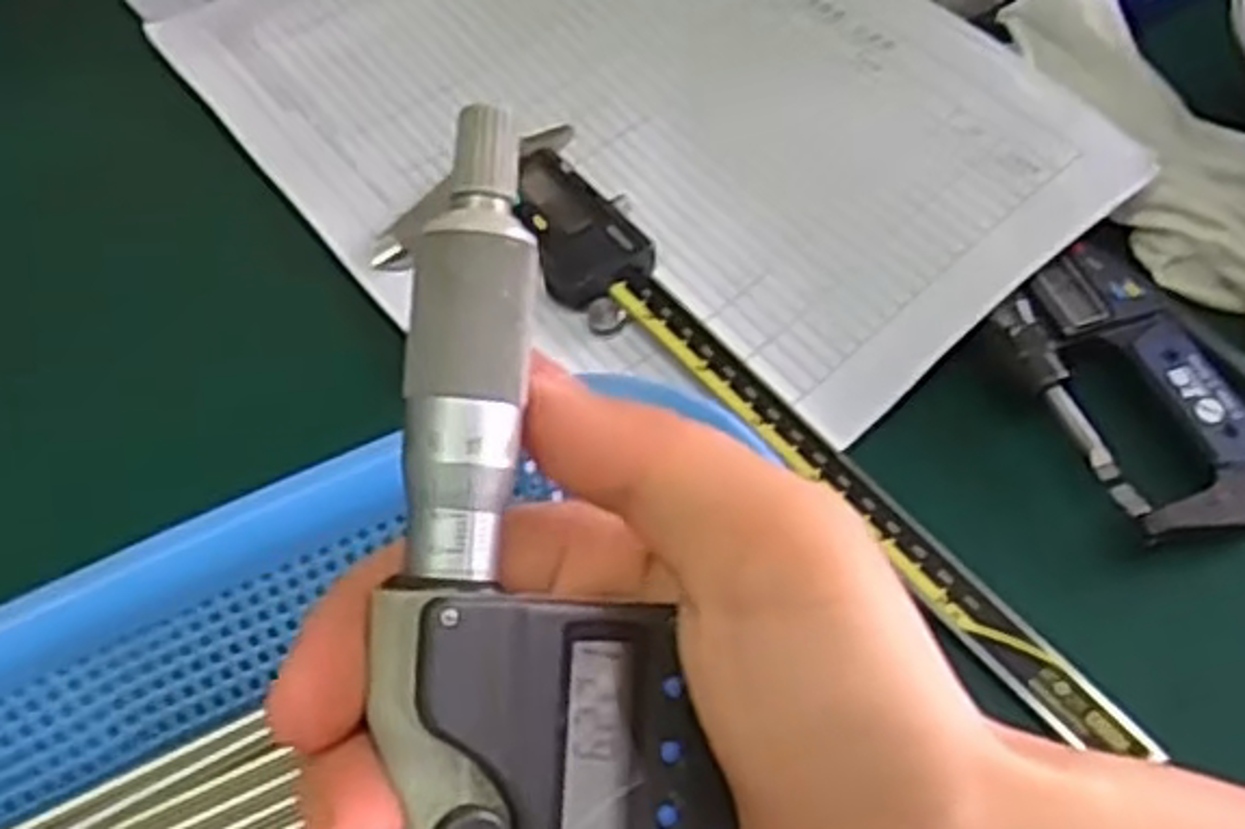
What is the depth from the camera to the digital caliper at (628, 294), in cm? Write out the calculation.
Opposite edges: (392, 223), (1168, 758)
Real span across the line of sight ≈ 27.5 cm
Span in pixels = sqrt((1168 - 392)^2 + (758 - 223)^2) = 943 px
Focal length ≈ 1300 px
Depth = focal length * real span / span in pixels = 1300 * 27.5 / 943 = 37.9 cm
